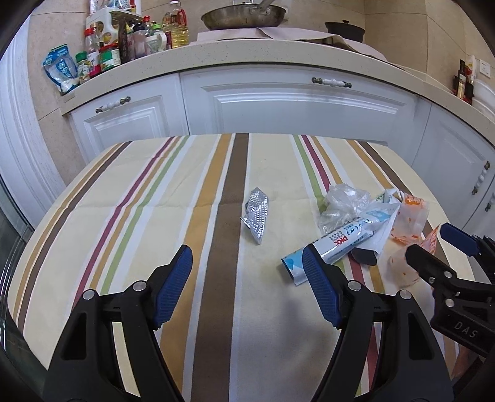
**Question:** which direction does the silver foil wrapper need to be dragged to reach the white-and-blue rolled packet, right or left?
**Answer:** Right.

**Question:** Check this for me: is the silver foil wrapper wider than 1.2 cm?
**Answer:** Yes.

